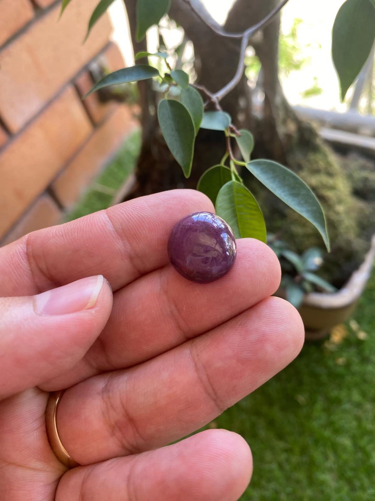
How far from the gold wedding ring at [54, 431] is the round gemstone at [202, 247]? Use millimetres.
Roughly 67 mm.
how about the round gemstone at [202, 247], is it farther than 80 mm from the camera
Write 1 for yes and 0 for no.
1
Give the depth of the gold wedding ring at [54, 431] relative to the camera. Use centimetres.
Roughly 13.6 cm.
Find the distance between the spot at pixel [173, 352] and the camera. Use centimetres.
Roughly 13.7 cm.
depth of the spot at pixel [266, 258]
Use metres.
Roughly 0.131 m.
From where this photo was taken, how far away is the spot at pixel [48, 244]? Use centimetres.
Roughly 14.1 cm.
